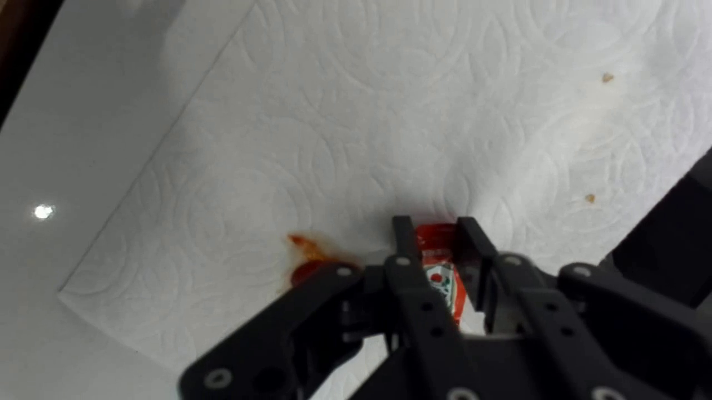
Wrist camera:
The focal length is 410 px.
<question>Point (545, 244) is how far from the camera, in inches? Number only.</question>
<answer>7.0</answer>
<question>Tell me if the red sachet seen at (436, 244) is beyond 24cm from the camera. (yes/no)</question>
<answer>no</answer>
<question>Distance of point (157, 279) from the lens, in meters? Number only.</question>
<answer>0.180</answer>
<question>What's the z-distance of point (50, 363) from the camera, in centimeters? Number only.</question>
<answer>18.9</answer>
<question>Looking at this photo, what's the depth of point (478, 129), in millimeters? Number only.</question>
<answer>168</answer>
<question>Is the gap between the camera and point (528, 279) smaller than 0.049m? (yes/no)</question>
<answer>no</answer>
